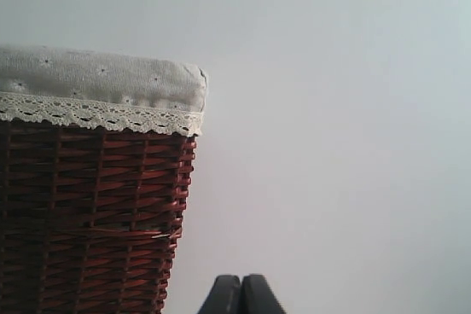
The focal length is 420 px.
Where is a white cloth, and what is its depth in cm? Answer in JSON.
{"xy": [33, 84], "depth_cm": 38.0}
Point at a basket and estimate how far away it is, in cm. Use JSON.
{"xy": [75, 206], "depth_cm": 41.6}
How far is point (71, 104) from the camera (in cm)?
39.1
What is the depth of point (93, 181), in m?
0.414
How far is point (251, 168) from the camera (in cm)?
65.2
